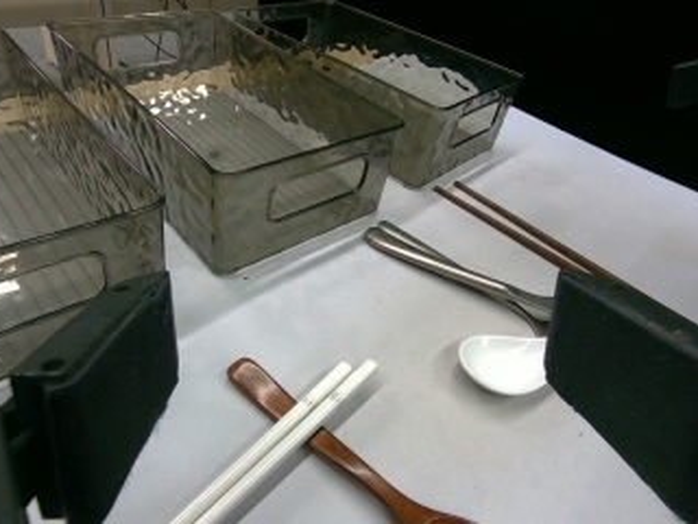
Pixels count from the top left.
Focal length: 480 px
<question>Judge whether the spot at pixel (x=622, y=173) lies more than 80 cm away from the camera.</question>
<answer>no</answer>
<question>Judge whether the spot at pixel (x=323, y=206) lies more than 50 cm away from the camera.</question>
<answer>no</answer>
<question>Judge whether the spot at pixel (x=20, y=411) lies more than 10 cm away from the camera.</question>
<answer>no</answer>
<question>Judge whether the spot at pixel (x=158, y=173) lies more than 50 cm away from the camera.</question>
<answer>no</answer>
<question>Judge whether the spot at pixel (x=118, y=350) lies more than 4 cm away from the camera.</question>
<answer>yes</answer>
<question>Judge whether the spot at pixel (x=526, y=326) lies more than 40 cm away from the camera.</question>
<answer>no</answer>
